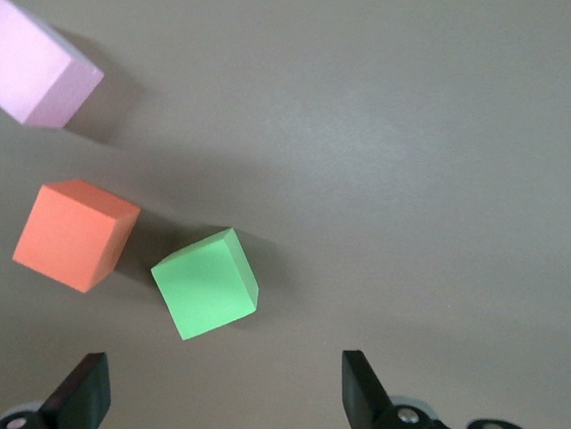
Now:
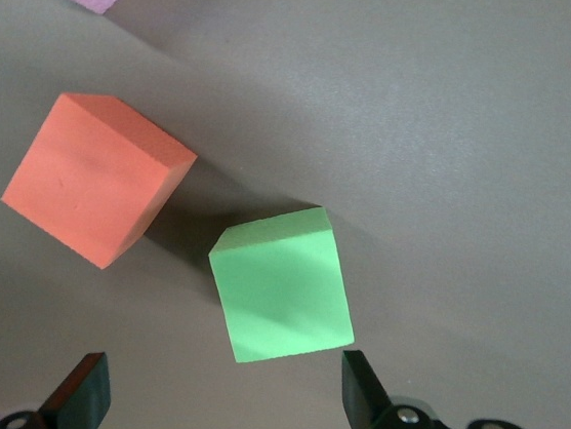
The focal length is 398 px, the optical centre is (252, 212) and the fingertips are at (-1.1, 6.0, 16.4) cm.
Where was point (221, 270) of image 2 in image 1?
[160, 278]
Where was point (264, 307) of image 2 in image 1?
[193, 297]
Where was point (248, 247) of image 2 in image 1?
[175, 260]
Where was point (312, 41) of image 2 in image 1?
[205, 122]
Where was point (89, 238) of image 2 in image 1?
[72, 273]
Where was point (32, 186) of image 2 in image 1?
[31, 246]
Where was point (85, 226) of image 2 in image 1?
[69, 265]
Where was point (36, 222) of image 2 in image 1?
[37, 269]
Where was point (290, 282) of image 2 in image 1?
[205, 278]
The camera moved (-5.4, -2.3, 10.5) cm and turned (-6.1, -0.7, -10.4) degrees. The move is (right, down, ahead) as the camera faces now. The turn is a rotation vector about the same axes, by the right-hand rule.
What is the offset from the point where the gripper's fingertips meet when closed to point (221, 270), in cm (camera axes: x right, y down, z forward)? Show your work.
In image 1: (160, 278)
Lens distortion: small
Corrected for the turn = (160, 278) rotated by (6.1, 0.7, 10.4) degrees = (159, 218)
Disparity in x = 159 - 221 = -62 px
Pixels from centre = 159 - 252 = -93 px
Depth = (focal length × move right - pixels from centre × move ahead) / disparity = (398 × (-5.4) - (-93) × 10.5) / (-62) = (-2149.2 - (-976.5)) / (-62) = -1172.7 / (-62) = 18.9 cm
Right of the camera = (x - centre x) × depth / focal length = (221 - 252) × 18.9 / 398 = -1.5 cm
Down from the camera = (y - centre y) × depth / focal length = (270 - 212) × 18.9 / 398 = 2.8 cm
From the fingertips = (right, down, depth) - fingertips = (-1.5, 2.8, 18.9) - (-1.1, 6.0, 16.4) = (-0.4, -3.2, 2.5) cm
Between the fingers? no
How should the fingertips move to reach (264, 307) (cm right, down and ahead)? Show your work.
In image 1: (193, 297)
Lens distortion: small
Corrected for the turn = (193, 297) rotated by (6.1, 0.7, 10.4) degrees = (188, 242)
Disparity in x = 188 - 264 = -76 px
Pixels from centre = 188 - 252 = -64 px
Depth = (focal length × move right - pixels from centre × move ahead) / disparity = (398 × (-5.4) - (-64) × 10.5) / (-76) = (-2149.2 - (-672)) / (-76) = -1477.2 / (-76) = 19.4 cm
Right of the camera = (x - centre x) × depth / focal length = (264 - 252) × 19.4 / 398 = 0.6 cm
Down from the camera = (y - centre y) × depth / focal length = (307 - 212) × 19.4 / 398 = 4.6 cm
From the fingertips = (right, down, depth) - fingertips = (0.6, 4.6, 19.4) - (-1.1, 6.0, 16.4) = (1.7, -1.4, 3.0) cm
Between the fingers? no
